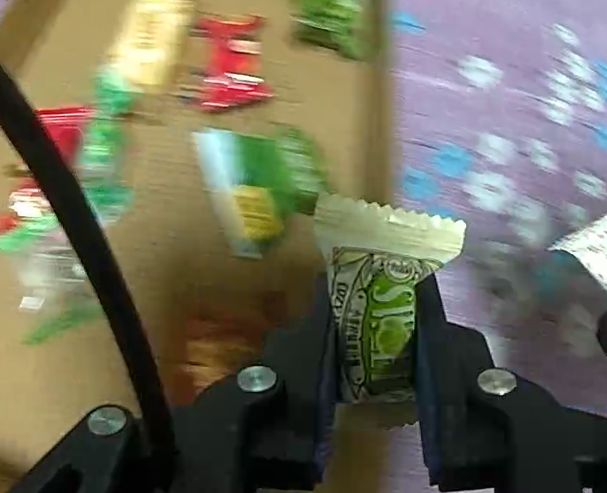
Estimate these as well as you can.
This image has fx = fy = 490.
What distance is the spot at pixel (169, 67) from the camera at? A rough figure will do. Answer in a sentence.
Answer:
In this image, the depth of the spot at pixel (169, 67) is roughly 9 in.
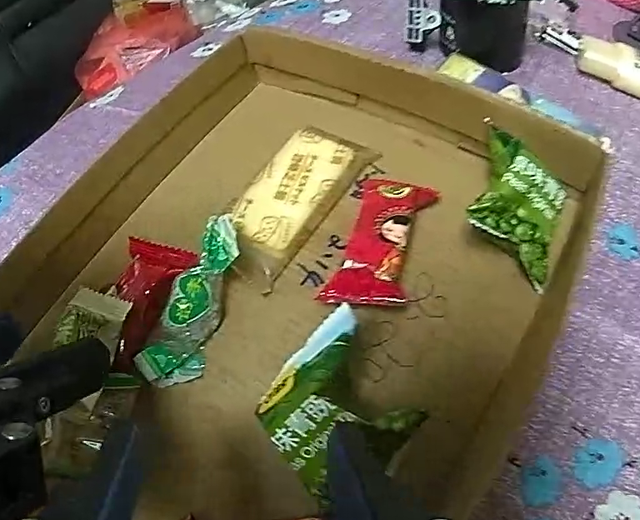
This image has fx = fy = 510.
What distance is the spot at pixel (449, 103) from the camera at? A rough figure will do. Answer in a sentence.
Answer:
In this image, the depth of the spot at pixel (449, 103) is roughly 9 in.
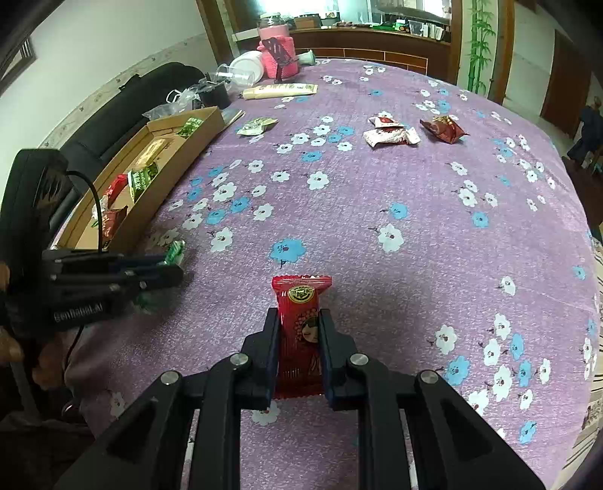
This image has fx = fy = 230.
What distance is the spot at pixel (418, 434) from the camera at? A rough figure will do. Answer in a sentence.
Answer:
In this image, the depth of the spot at pixel (418, 434) is roughly 2 in.
